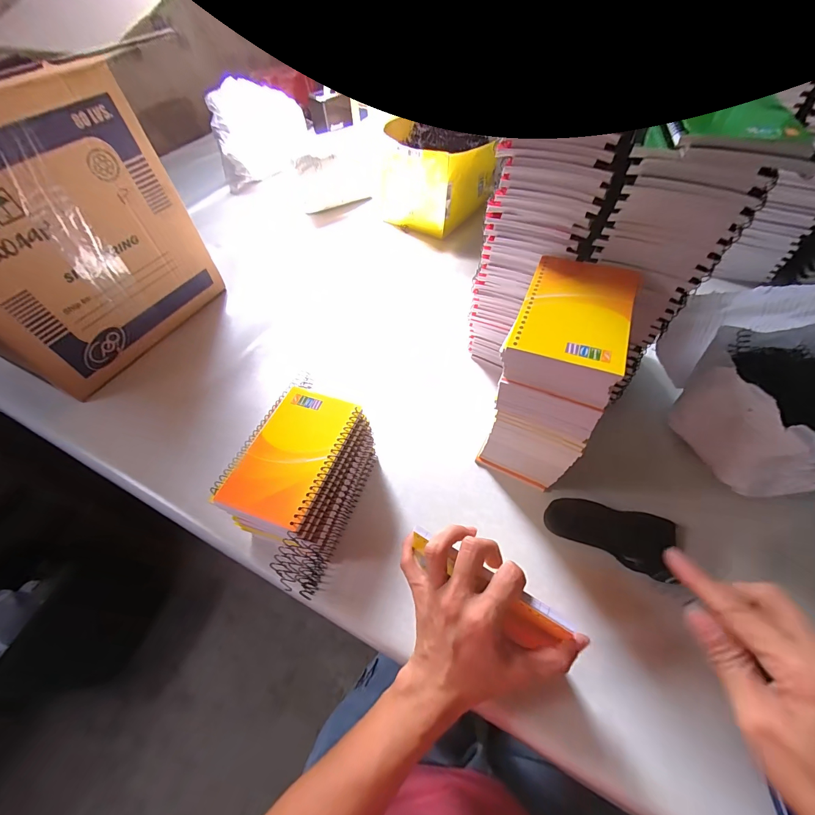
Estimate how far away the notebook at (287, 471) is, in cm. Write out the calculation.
Opposite edges: (322, 393), (249, 527)
Real size ≈ 14.1 cm
Size in the image = sqrt((322 - 249)^2 + (527 - 393)^2) = 153 px
Focal length ≈ 360 px
Distance = focal length * real size / size in the image = 360 * 14.1 / 153 = 33.2 cm
